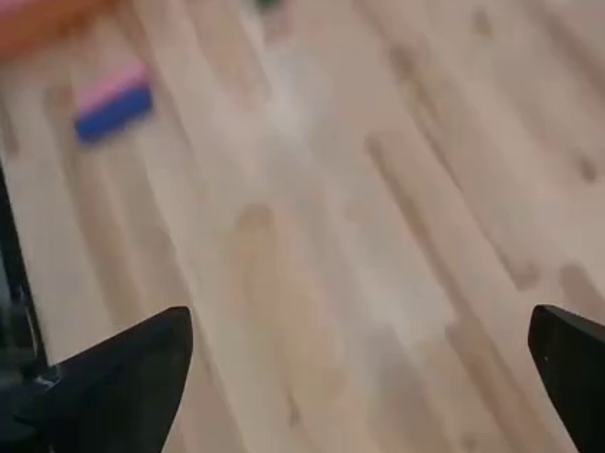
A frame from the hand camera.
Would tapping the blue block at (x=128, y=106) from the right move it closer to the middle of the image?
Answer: no
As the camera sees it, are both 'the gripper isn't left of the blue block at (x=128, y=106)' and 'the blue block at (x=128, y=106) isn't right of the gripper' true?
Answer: yes
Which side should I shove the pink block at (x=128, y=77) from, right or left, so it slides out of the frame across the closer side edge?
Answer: right
